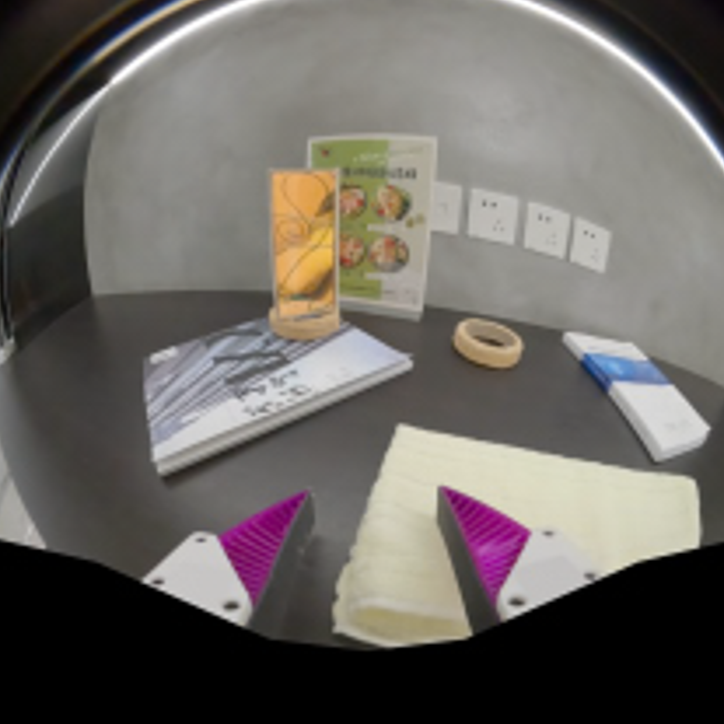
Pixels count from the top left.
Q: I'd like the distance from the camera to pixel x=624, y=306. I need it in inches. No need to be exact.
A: It's about 18 inches away.
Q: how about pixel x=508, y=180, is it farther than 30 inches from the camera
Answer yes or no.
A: no
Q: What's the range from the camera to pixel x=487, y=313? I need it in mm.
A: I'd say 541 millimeters.
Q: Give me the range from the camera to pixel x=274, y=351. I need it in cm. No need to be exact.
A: Approximately 38 centimeters.
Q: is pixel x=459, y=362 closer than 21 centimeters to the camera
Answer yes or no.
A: no
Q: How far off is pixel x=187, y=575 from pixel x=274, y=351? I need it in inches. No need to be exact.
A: Approximately 13 inches.
